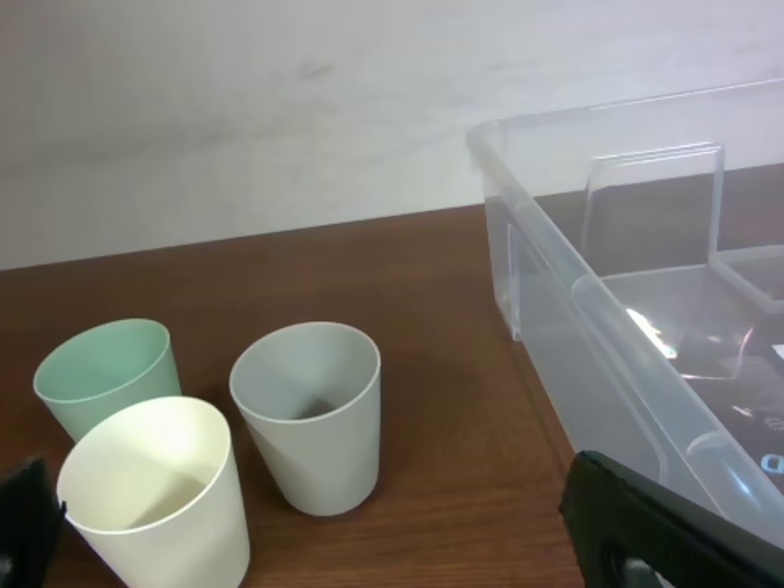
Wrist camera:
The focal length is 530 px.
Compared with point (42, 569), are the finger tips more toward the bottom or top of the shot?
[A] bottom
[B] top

[B]

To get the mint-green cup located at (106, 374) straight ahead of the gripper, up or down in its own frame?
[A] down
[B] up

[A]

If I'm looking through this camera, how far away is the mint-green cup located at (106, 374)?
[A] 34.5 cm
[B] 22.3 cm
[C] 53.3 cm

[A]

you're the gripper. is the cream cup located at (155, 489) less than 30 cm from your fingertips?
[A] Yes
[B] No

[A]

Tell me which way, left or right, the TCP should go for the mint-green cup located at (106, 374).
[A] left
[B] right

[A]

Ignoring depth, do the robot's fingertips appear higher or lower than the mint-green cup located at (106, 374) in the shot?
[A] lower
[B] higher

[A]

